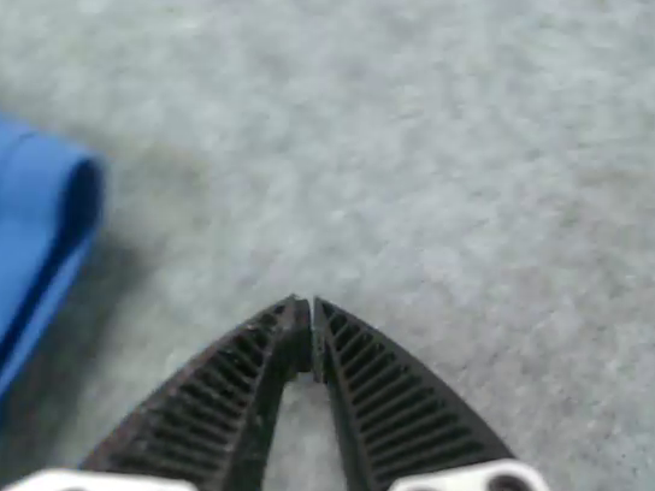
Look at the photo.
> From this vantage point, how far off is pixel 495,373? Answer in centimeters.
14.7 centimeters
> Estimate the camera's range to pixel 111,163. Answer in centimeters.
13.3 centimeters
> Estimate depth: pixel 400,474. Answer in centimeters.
8.4 centimeters
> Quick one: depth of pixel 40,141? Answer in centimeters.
12.4 centimeters
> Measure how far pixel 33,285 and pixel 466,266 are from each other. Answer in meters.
0.105 meters
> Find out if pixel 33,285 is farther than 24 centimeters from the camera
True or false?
false
